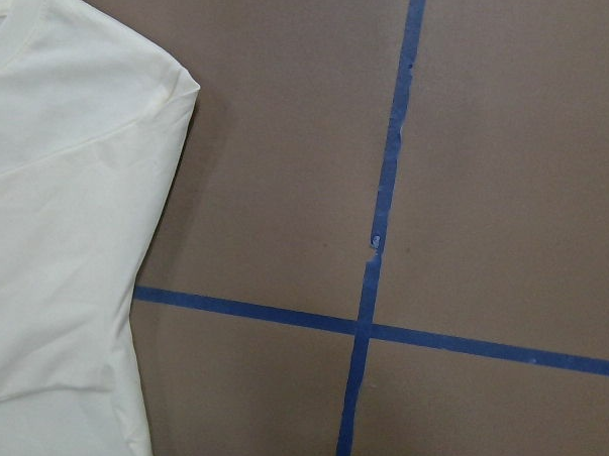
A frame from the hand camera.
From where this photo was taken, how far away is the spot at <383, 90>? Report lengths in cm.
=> 30.4 cm
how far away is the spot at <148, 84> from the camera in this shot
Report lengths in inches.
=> 12.3 in
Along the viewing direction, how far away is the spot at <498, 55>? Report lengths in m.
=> 0.298 m
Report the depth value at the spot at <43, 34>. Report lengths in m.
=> 0.317 m
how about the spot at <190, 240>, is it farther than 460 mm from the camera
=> No
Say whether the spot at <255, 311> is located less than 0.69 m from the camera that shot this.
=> Yes
